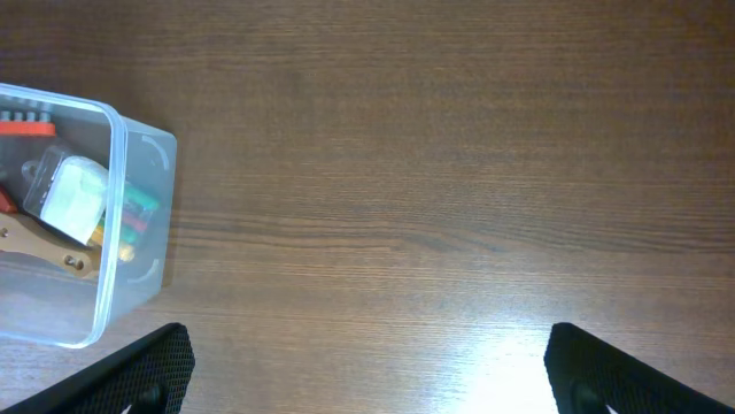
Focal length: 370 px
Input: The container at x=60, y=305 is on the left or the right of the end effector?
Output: left
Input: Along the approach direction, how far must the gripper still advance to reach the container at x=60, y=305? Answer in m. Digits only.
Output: 0.230
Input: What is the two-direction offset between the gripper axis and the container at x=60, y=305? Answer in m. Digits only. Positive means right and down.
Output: -0.316, 0.180
